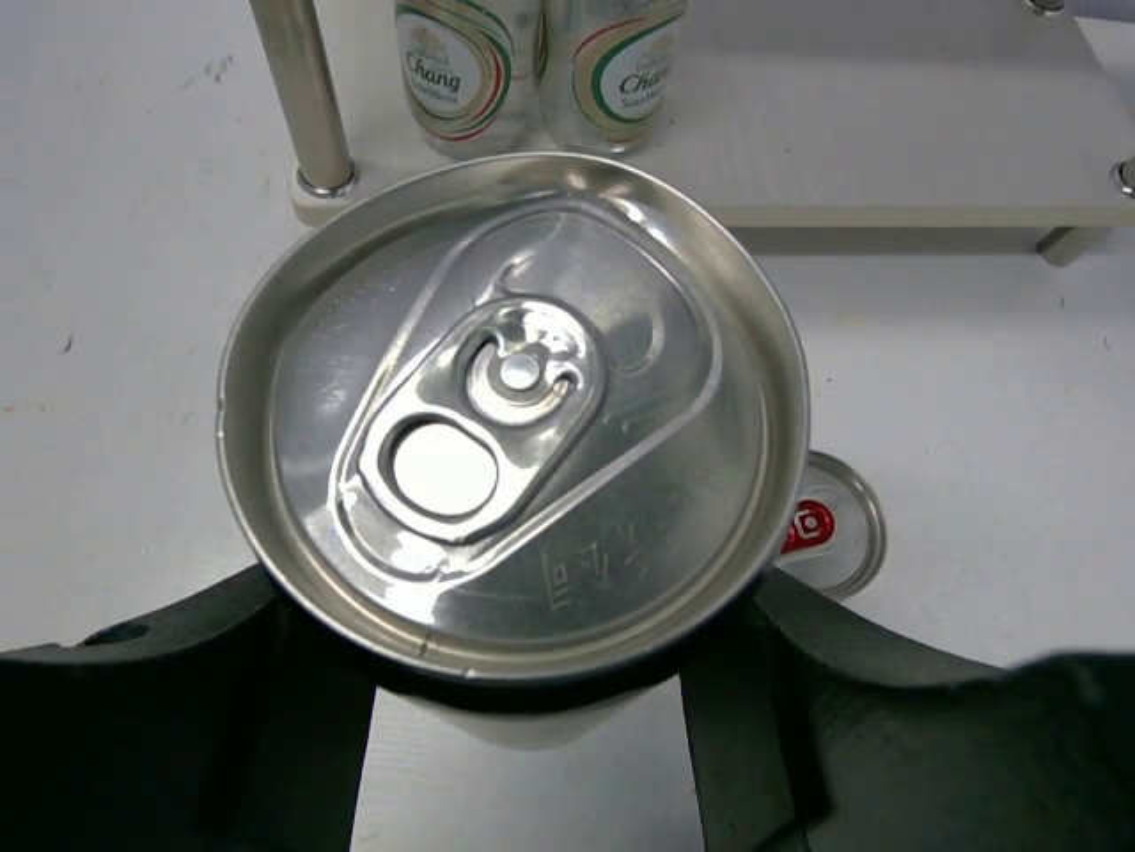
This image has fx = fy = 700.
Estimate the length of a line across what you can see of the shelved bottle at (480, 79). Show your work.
Physical size ≈ 6.0 cm
Opposite edges: (403, 79), (532, 79)
Apparent size = 532 - 403 = 129 px
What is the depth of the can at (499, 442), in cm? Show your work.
Physical size ≈ 8.5 cm
Opposite edges: (324, 622), (716, 223)
Apparent size = √((716 - 324)² + (622 - 223)²) = 559 px
Depth = focal length · physical size / apparent size = 700 · 8.5 / 559 = 10.6 cm
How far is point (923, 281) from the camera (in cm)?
43.9
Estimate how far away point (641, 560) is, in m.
0.097
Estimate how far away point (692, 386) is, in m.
0.106
